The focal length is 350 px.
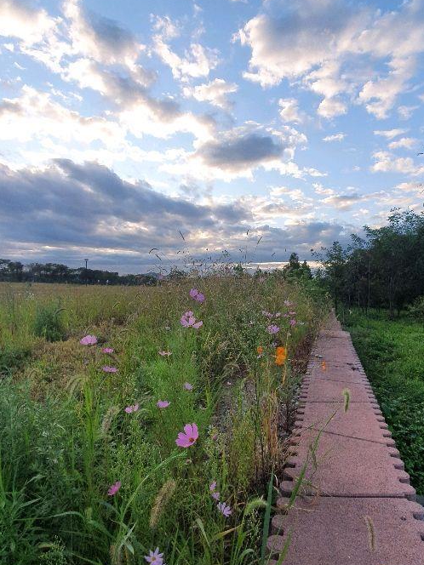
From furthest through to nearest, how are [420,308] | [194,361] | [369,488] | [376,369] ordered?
[420,308] → [376,369] → [194,361] → [369,488]

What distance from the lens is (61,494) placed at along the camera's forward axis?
117cm

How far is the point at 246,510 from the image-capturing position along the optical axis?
0.97 meters

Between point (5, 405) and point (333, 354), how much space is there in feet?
13.0

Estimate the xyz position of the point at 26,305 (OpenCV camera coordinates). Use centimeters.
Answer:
(-333, 43, 645)

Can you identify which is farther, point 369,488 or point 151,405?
point 151,405

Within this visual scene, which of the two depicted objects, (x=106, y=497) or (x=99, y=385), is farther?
(x=99, y=385)

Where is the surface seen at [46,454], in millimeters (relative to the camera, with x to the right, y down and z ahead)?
(-564, 594, 1211)

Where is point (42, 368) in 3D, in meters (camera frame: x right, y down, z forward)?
(-1.59, 0.83, 3.36)

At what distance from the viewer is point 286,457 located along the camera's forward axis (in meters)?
1.90

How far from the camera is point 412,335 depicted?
7849 mm

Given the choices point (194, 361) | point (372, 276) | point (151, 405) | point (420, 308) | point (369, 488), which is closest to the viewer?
point (369, 488)

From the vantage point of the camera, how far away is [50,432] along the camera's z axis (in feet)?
4.14

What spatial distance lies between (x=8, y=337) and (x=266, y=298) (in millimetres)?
3234

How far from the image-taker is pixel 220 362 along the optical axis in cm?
312

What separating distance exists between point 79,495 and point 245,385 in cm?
180

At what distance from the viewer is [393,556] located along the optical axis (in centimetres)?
121

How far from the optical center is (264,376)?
7.37 ft

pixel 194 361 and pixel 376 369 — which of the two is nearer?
pixel 194 361

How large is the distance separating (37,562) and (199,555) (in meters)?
0.51

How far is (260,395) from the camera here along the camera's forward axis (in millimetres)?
1988

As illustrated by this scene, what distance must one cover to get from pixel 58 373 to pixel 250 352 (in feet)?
6.56

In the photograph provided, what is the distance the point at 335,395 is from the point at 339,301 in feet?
40.1
